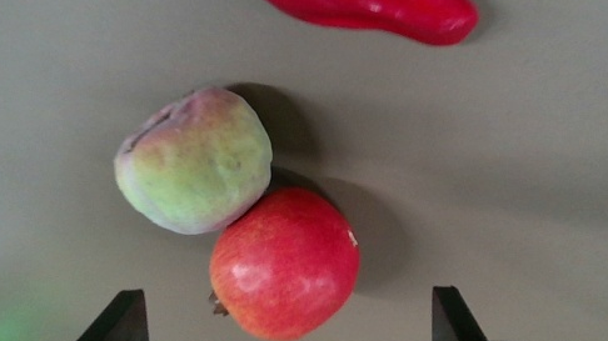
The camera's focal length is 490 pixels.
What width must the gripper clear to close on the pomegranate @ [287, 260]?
about 0.077 m

